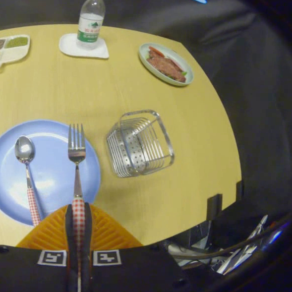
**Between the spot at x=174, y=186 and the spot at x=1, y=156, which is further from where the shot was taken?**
spot at x=174, y=186

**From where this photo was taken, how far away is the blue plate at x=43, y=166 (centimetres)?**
23.9

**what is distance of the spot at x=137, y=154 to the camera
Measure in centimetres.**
33.5

